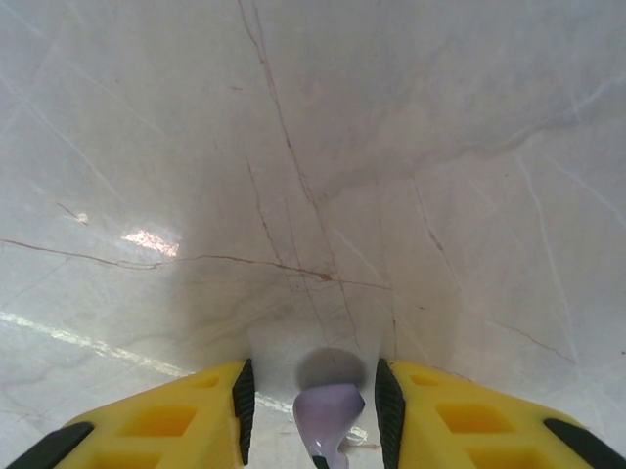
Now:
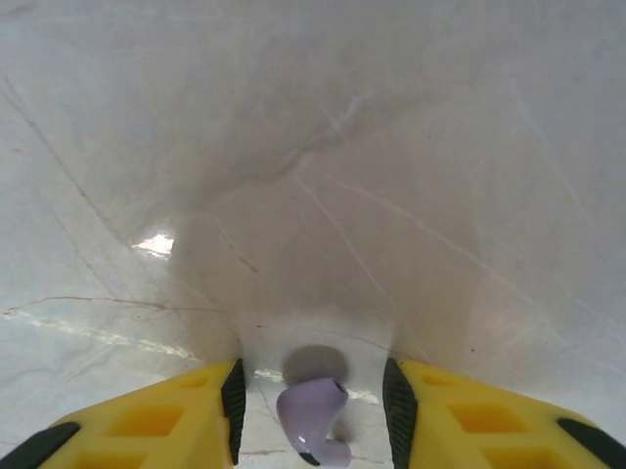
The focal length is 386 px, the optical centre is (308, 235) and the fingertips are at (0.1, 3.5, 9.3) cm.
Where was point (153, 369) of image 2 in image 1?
[290, 346]
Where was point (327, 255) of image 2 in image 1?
[517, 239]
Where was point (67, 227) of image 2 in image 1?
[258, 179]
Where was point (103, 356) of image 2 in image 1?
[241, 326]
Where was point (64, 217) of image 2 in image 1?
[258, 167]
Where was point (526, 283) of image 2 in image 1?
out of view
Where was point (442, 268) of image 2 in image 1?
[623, 265]
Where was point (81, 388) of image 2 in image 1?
[203, 360]
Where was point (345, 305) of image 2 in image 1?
[516, 293]
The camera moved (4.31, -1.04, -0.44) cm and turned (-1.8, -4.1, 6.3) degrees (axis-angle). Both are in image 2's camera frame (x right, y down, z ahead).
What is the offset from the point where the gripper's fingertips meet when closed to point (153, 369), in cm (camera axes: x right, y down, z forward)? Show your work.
Same point in image 1: (290, 346)
Lens distortion: small
Without the rotation = (290, 346) rotated by (1.8, 4.1, -6.3) degrees = (329, 333)
Parallax in x = 329 - 153 = 176 px
Pixels from centre = 329 - 308 = 21 px
Depth = (focal length · move right - pixels from centre · move ahead) / parallax = (386 · 4.31 - 21 · (-0.44)) / 176 = (1663.66 - (-9.24)) / 176 = 1672.9 / 176 = 9.5 cm
Right of the camera = (x - centre x) · depth / focal length = (153 - 308) · 9.5 / 386 = -3.8 cm
Down from the camera = (y - centre y) · depth / focal length = (369 - 235) · 9.5 / 386 = 3.3 cm
From the fingertips = (right, down, depth) - fingertips = (-3.8, 3.3, 9.5) - (0.1, 3.5, 9.3) = (-3.9, -0.2, 0.2) cm
Between the fingers? maybe
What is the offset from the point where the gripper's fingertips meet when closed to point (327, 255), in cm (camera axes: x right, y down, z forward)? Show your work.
Same point in image 1: (517, 239)
Lens distortion: small
Without the rotation = (517, 239) rotated by (1.8, 4.1, -6.3) degrees = (553, 201)
Parallax in x = 553 - 327 = 226 px
Pixels from centre = 553 - 308 = 245 px
Depth = (focal length · move right - pixels from centre · move ahead) / parallax = (386 · 4.31 - 245 · (-0.44)) / 226 = (1663.66 - (-107.8)) / 226 = 1771.46 / 226 = 7.8 cm
Right of the camera = (x - centre x) · depth / focal length = (327 - 308) · 7.8 / 386 = 0.4 cm
Down from the camera = (y - centre y) · depth / focal length = (255 - 235) · 7.8 / 386 = 0.4 cm
From the fingertips = (right, down, depth) - fingertips = (0.4, 0.4, 7.8) - (0.1, 3.5, 9.3) = (0.3, -3.1, -1.5) cm
Between the fingers? no
